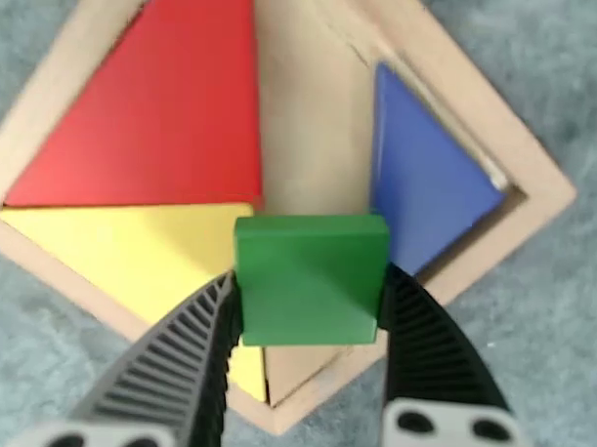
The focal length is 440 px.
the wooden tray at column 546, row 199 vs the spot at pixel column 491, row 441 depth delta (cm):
6
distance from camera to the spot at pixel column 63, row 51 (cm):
11
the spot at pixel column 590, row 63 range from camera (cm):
11
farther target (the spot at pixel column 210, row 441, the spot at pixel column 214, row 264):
spot at pixel column 214, row 264
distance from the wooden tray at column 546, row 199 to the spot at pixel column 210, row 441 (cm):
11
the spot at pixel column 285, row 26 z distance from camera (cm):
11
